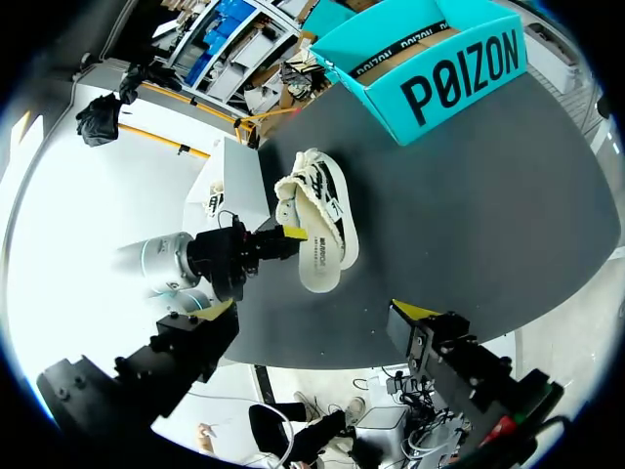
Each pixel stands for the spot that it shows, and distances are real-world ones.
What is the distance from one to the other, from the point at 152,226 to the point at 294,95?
1692mm

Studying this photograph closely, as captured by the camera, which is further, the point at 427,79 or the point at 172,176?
the point at 172,176

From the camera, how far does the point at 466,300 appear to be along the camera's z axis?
8.84 inches

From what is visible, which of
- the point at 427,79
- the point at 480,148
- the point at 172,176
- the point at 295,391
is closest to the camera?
the point at 427,79

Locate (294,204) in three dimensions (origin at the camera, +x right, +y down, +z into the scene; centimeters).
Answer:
(-3.4, -4.8, 34.7)

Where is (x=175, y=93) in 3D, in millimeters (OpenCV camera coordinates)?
(-1308, -1312, 1254)

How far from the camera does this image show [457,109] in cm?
24.9

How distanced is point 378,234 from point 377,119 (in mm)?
247

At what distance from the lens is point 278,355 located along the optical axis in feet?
1.44

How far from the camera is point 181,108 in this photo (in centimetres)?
151.7

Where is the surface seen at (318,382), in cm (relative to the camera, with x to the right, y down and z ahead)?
(3.2, 109.0, 121.1)

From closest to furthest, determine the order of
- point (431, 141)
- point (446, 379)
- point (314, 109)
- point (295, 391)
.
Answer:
point (446, 379) → point (431, 141) → point (314, 109) → point (295, 391)

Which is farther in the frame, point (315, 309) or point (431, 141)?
point (315, 309)

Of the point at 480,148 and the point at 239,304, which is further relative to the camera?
the point at 239,304

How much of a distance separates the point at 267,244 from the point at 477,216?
327 millimetres

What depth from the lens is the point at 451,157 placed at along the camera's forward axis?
0.27m

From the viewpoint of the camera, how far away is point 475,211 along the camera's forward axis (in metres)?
0.24

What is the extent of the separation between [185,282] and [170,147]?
6.488ft

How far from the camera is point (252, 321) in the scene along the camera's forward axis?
0.52m

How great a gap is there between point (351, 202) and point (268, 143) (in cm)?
41.5

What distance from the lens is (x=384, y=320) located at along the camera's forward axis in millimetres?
302

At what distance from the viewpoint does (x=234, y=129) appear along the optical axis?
2.06 meters

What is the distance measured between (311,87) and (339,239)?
1.73 m
